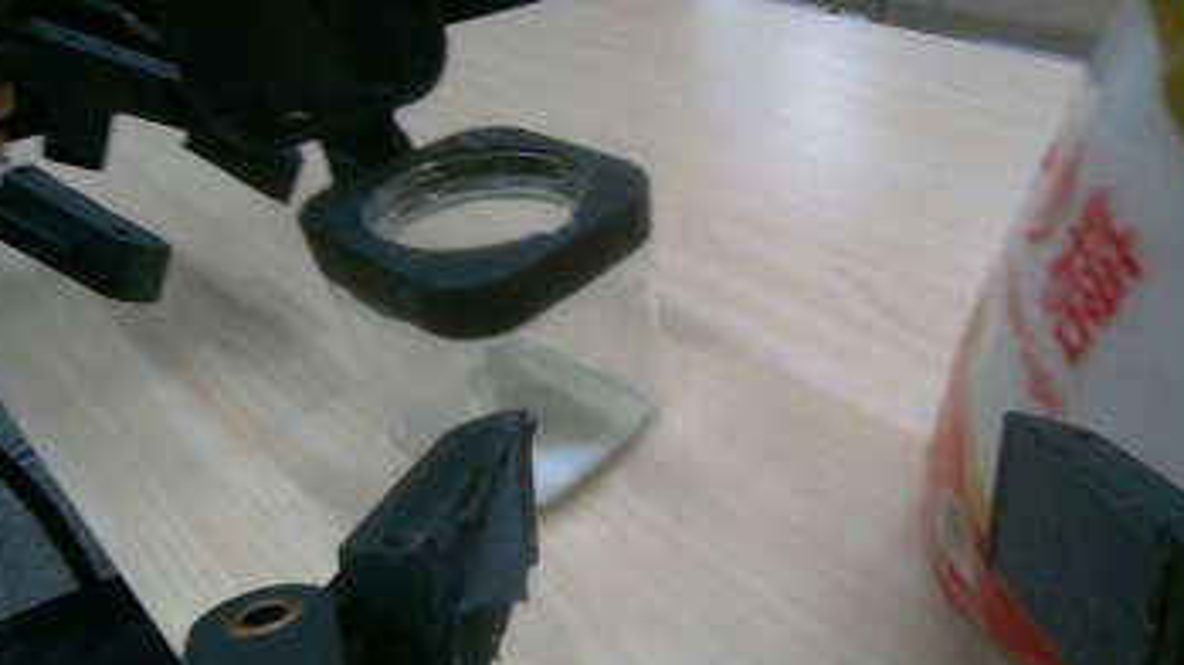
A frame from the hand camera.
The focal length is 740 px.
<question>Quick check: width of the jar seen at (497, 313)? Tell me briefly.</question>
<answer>The real-world width of the jar seen at (497, 313) is close to 0.092 m.</answer>
